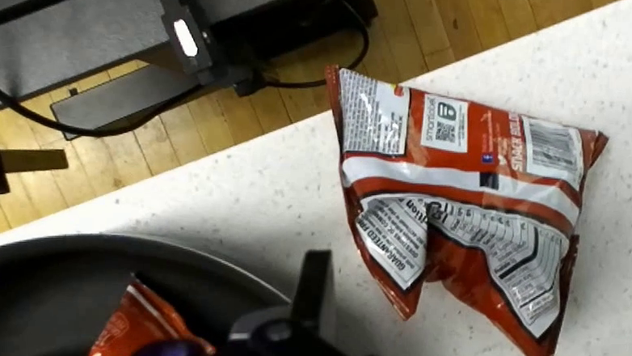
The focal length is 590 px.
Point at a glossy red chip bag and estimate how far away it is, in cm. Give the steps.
Pixel: (464, 171)
Opposite edges: (344, 194), (576, 252)
Size in pixels = √((576 - 344)² + (252 - 194)²) = 239 px
True size ≈ 11.8 cm
Distance = focal length × true size / size in pixels = 590 × 11.8 / 239 = 29.1 cm
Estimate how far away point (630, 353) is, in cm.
35.3
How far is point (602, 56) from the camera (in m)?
0.327
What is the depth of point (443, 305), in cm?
34.0
